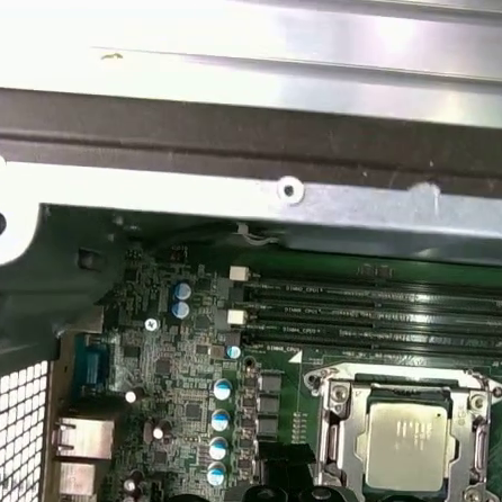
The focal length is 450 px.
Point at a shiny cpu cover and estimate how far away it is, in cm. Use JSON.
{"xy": [405, 448], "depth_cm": 21.5}
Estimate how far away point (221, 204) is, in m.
0.075
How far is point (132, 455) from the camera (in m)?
0.220
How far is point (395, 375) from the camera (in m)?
0.221
